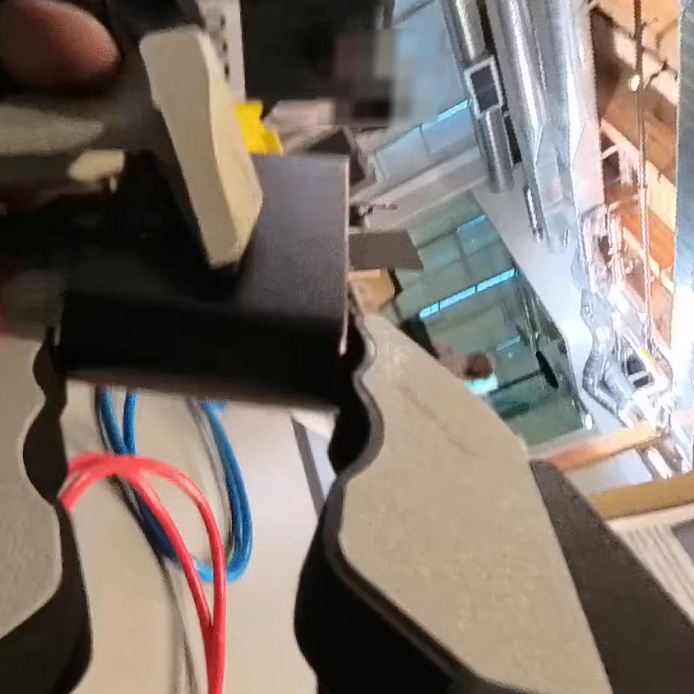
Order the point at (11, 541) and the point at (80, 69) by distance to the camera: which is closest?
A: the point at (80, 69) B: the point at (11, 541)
B
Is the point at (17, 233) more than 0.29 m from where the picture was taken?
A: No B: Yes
A
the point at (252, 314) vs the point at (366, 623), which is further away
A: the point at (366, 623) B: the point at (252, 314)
B
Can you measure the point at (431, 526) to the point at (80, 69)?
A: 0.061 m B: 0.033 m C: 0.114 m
C
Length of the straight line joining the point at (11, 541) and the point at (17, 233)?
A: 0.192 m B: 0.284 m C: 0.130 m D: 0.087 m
D
